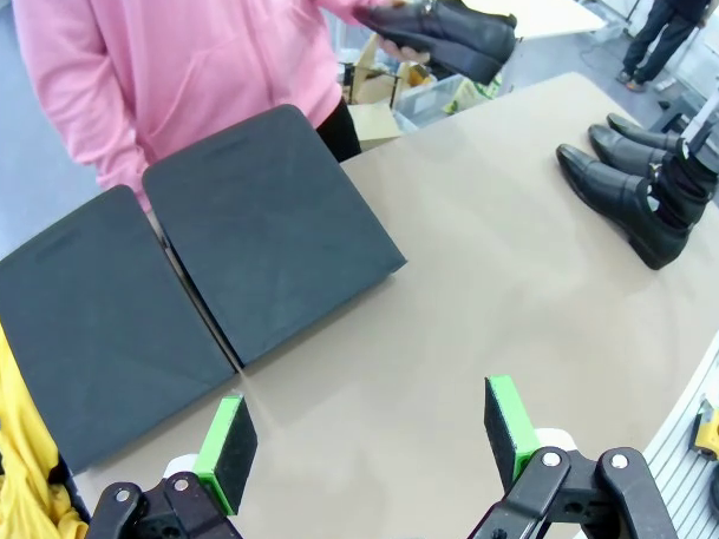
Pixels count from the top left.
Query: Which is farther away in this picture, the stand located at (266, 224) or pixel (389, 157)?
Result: Pixel (389, 157)
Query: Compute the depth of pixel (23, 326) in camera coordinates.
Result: 356mm
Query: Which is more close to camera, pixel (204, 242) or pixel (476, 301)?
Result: Pixel (204, 242)
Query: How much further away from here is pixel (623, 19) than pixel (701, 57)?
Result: 632mm
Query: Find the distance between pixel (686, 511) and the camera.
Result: 521mm
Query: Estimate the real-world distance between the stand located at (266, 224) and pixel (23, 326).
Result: 299mm
